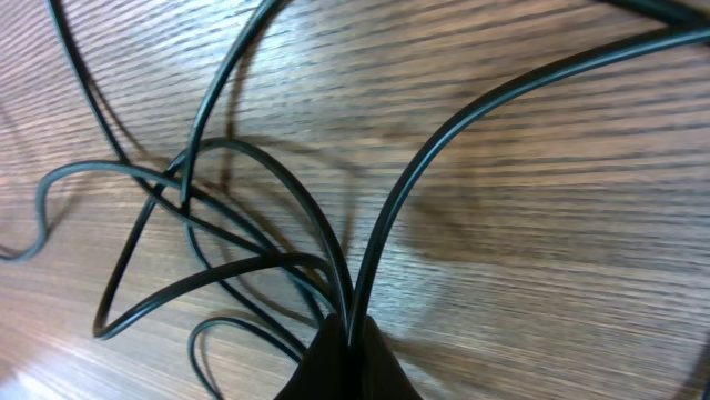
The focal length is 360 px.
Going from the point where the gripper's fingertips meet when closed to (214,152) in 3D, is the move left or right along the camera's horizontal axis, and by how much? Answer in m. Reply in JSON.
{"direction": "left", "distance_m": 0.048}

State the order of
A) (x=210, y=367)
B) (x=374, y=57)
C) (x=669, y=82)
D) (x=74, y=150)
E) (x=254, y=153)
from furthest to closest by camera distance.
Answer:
(x=210, y=367)
(x=74, y=150)
(x=254, y=153)
(x=374, y=57)
(x=669, y=82)

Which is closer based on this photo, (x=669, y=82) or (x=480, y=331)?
(x=669, y=82)

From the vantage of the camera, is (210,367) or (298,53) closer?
(298,53)

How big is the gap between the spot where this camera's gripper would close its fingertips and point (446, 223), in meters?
0.038

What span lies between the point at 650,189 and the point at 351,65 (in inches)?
2.82

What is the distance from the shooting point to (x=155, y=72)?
0.405ft

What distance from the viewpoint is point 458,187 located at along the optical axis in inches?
3.60

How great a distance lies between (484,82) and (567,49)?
0.054ft

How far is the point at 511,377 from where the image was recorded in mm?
109

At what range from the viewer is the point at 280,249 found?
0.433ft

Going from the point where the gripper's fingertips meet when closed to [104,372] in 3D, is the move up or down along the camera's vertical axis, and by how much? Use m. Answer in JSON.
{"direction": "down", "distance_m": 0.107}

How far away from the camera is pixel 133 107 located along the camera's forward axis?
5.36 inches

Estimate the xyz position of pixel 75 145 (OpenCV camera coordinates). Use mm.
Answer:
(-128, -25, 166)

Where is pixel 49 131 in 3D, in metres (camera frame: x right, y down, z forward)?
(-0.146, -0.033, 0.172)

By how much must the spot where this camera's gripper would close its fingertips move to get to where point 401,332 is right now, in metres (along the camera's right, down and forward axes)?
(0.017, 0.010, 0.027)

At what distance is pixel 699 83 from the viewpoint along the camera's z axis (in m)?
0.064

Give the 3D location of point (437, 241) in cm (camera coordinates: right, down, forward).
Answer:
(2.4, 1.2, 10.1)

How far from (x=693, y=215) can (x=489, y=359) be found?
6.5 cm

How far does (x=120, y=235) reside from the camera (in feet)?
0.599

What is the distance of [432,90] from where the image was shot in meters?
0.085

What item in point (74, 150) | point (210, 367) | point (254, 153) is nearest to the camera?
point (254, 153)

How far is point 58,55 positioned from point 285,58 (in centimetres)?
11.3

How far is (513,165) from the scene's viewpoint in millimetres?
83

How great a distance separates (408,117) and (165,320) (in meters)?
0.184

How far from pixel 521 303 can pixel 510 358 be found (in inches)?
0.82

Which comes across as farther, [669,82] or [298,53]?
[298,53]
